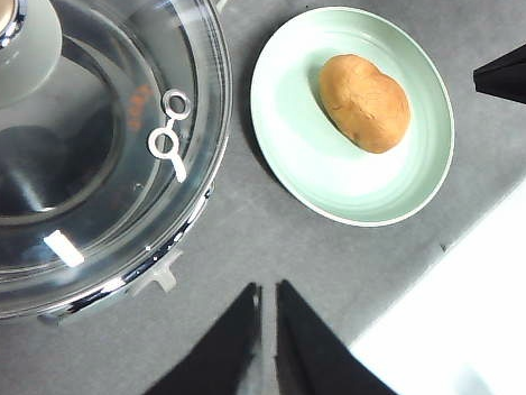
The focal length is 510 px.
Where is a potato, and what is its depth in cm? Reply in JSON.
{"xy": [365, 101], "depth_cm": 43.7}
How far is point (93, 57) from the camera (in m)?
0.354
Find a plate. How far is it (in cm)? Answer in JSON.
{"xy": [357, 187], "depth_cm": 46.0}
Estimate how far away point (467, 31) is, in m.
0.549
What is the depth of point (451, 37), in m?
0.541
